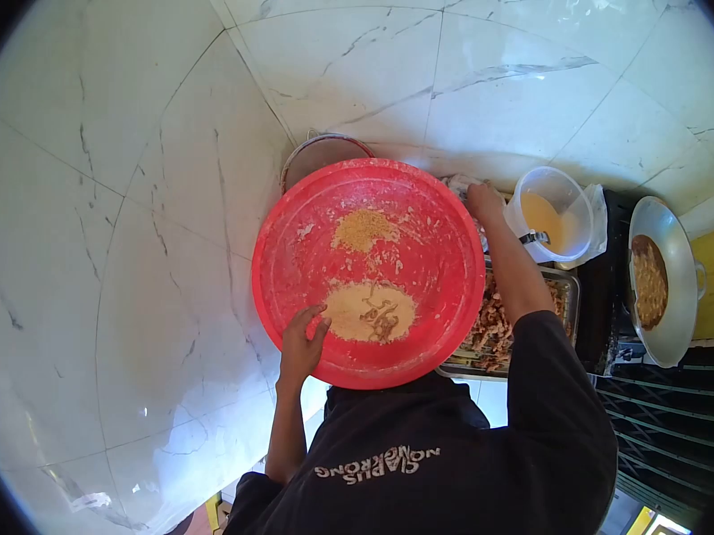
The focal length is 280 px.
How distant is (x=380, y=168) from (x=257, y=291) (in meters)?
0.343

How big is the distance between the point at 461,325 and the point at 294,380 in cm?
30.2

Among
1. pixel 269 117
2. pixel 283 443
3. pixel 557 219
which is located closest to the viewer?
pixel 283 443

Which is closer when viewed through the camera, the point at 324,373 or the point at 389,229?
the point at 324,373

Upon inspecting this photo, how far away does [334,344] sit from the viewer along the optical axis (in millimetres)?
606

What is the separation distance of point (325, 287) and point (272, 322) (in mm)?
185

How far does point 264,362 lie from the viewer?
60.0 cm

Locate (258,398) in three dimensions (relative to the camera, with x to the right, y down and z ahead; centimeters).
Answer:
(-23.9, 31.6, 57.8)

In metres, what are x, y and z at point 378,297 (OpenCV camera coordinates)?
(0.049, 0.070, 0.629)

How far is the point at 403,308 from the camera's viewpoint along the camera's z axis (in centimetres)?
61.9

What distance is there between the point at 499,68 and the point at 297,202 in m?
0.463

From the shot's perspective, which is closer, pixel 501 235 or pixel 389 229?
pixel 501 235

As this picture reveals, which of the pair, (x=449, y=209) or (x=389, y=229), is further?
(x=389, y=229)

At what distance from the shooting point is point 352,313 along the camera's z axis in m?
0.623

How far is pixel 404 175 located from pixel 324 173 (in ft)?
0.534

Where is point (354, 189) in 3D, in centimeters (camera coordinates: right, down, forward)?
(-0.6, -17.5, 60.2)

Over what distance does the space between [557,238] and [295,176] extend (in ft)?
2.159

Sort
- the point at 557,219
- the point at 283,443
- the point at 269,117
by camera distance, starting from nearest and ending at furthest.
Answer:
1. the point at 283,443
2. the point at 269,117
3. the point at 557,219

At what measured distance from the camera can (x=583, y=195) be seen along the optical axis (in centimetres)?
44.1

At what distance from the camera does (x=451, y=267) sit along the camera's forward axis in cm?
56.8

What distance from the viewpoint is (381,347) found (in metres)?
0.592

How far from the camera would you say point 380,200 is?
0.629 meters

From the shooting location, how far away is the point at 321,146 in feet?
1.985
